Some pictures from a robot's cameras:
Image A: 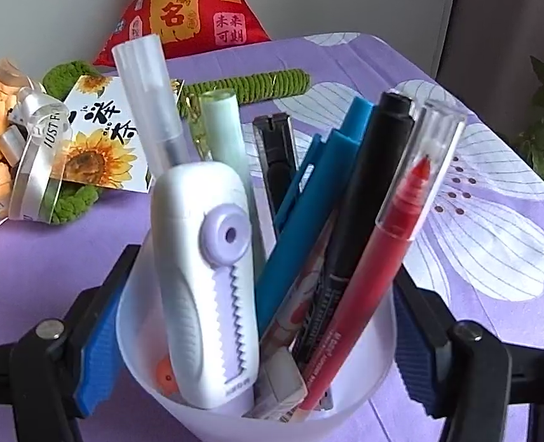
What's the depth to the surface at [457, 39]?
74.6 centimeters
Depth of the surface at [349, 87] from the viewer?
33.0 centimeters
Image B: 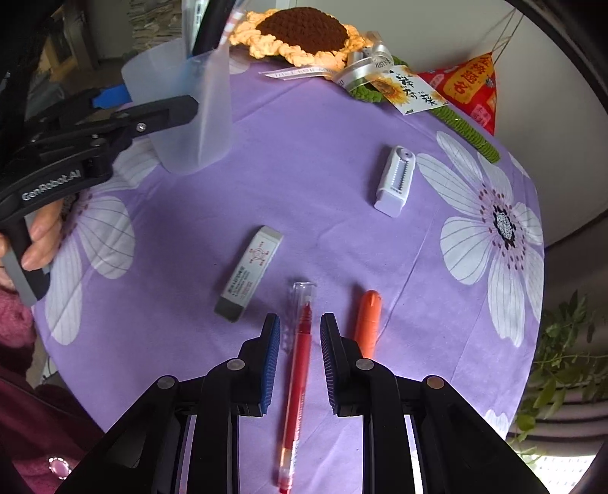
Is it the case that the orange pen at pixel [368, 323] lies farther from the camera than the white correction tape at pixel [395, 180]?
no
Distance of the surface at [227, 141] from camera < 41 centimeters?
yes
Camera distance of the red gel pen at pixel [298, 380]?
12.0 centimeters
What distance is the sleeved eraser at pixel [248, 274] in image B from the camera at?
13.5 centimeters
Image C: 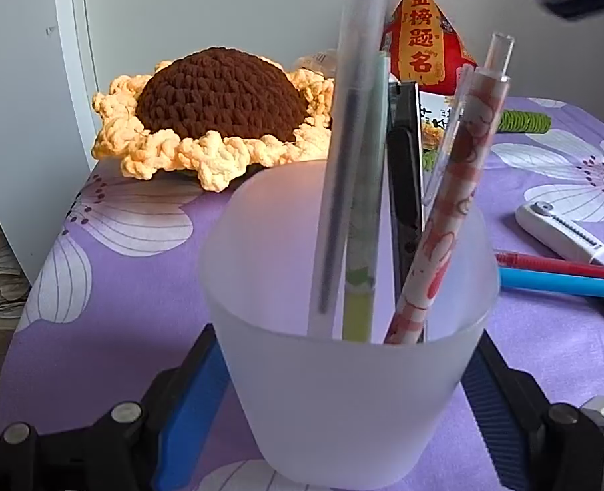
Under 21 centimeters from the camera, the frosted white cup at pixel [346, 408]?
yes
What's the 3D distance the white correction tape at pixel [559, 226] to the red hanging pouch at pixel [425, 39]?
36.5 centimeters
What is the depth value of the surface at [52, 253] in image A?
21.1 centimeters
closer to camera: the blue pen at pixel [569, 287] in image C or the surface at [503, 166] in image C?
the blue pen at pixel [569, 287] in image C
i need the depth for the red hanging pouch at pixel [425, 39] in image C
47.5 centimeters
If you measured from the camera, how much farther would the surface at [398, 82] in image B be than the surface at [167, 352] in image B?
9.2 centimeters
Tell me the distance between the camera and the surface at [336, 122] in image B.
20.5 centimeters
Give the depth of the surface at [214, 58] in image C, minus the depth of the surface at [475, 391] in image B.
14.4 centimeters
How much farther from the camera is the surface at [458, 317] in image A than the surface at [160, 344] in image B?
6.9 centimeters
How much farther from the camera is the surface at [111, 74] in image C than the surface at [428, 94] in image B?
34.4 centimeters
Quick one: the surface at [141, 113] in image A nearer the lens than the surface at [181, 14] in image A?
yes
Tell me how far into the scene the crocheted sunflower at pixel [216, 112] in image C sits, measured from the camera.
25.8 centimeters
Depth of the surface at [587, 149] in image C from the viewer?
33.9 centimeters
